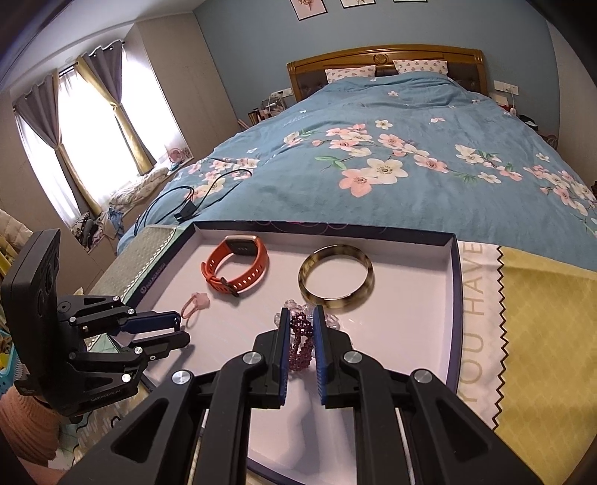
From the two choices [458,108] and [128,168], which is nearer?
[458,108]

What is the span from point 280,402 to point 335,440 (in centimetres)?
7.8

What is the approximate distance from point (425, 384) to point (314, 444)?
91mm

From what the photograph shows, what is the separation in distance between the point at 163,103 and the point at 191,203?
198.9 cm

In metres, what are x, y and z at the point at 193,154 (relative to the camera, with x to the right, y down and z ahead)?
(-1.136, -1.112, 2.075)

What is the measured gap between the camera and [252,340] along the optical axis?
0.169 m

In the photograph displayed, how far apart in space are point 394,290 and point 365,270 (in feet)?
0.102

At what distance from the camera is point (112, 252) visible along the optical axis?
1.517m

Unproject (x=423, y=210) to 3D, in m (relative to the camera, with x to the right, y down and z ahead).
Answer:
(0.195, -0.076, 0.319)

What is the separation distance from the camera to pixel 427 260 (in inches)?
6.55

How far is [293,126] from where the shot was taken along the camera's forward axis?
836mm

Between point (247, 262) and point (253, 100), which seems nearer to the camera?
point (247, 262)

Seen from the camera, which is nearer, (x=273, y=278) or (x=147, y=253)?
(x=273, y=278)

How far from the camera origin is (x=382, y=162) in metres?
0.433

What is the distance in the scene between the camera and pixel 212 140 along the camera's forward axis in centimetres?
222.9

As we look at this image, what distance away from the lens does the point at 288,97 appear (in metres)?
1.963

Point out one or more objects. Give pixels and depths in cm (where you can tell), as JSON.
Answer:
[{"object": "tray", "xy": [453, 299], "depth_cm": 12.5}, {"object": "purple bead bracelet", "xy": [300, 338]}, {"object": "blue floral cover", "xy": [373, 149], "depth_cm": 48.3}, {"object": "black cable", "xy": [188, 210]}]

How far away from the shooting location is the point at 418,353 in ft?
0.415
